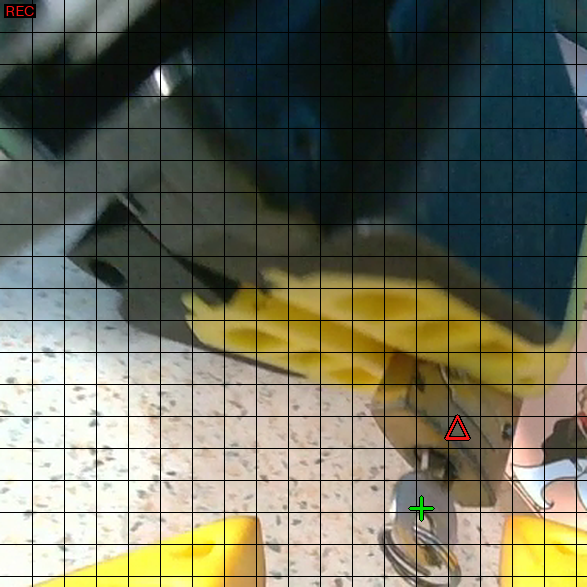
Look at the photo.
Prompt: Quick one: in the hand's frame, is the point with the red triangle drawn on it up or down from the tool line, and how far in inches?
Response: 0.5 up

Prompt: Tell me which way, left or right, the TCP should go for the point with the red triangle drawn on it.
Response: right

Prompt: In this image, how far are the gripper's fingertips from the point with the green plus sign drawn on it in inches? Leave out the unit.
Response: 0.3

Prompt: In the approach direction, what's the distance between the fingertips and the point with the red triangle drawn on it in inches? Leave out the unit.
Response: 0.5

